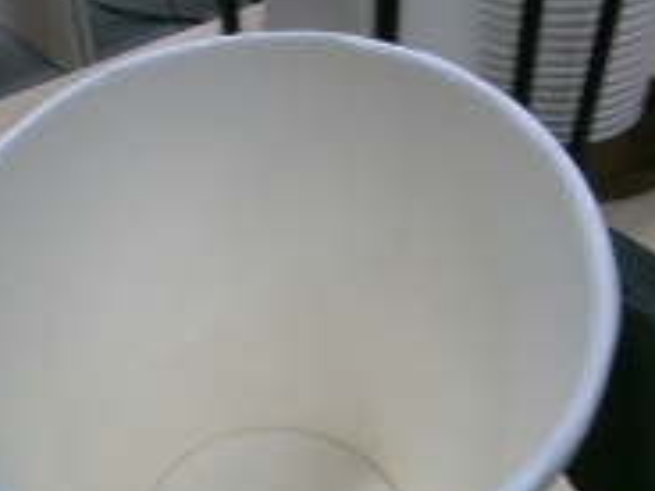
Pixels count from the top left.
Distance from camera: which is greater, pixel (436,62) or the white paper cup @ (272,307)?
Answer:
The white paper cup @ (272,307)
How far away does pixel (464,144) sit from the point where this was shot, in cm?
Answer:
~8.8 centimetres
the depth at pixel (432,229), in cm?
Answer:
~9.7 centimetres
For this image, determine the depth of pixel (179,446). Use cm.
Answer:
~13.9 centimetres
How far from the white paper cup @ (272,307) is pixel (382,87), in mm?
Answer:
~45 millimetres
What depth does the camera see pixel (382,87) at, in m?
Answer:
~0.091 metres
